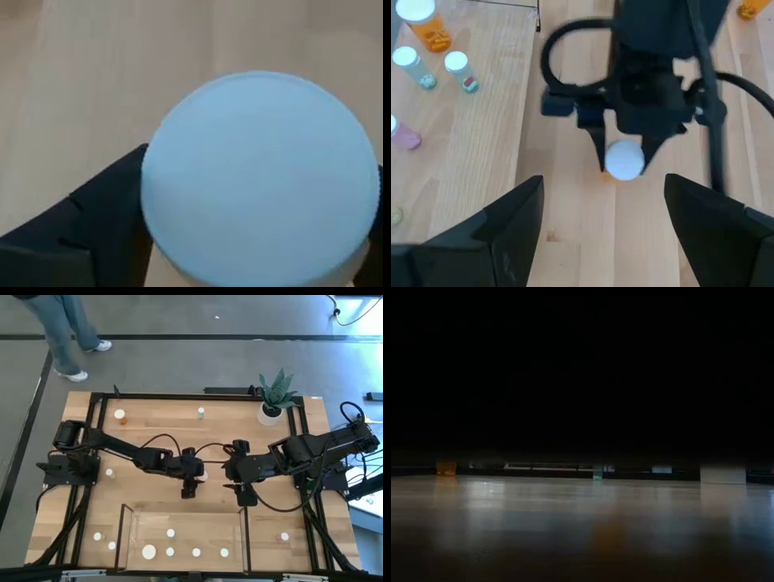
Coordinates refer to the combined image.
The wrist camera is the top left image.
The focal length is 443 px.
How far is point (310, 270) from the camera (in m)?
0.07
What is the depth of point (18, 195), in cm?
19.4
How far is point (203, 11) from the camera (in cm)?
22.8
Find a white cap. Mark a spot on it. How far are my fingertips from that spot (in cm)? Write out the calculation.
Where the fingertips would meet: at (249, 170), depth ≈ 11.0 cm
White cap: at (260, 182), depth ≈ 8.0 cm
Ahead = object depth − fingertip depth = 8.0 − 11.0 = -3.0 cm
Right of the fingertips ≈ -0.1 cm
Down from the fingertips ≈ -0.3 cm
Distance = √(ahead² + right² + down²) = √((-3.0)² + (-0.1)² + (-0.3)²) = 3.0 cm
